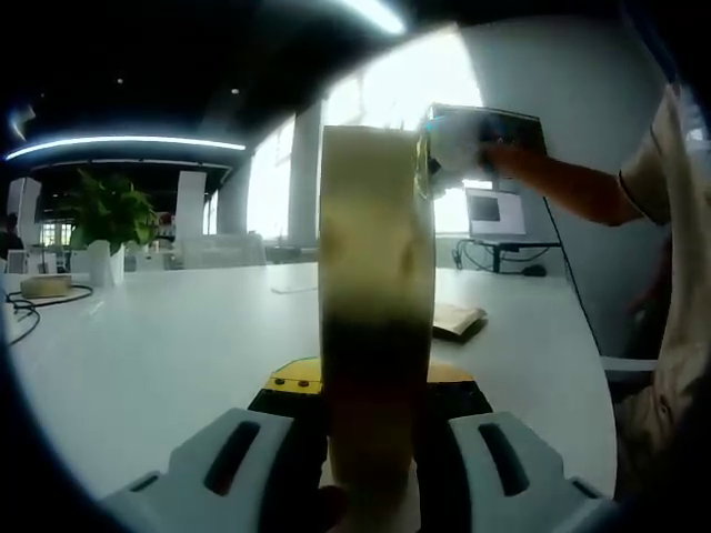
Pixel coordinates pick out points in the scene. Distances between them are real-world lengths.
| point [359, 303] ↔ point [334, 222] distance | 2.7 cm |
| point [518, 202] or point [421, 317] in front | Point [421, 317] |
| point [403, 101] depth value | 176.8 cm |
| distance from camera to point [344, 247] | 7.4 cm |
| point-to-point distance point [421, 317]–point [518, 202] | 135.9 cm |
| distance from camera to point [359, 303] | 7.5 cm |
| point [334, 222] depth (from camera) | 7.4 cm |
| camera depth of point [374, 311] | 7.5 cm |
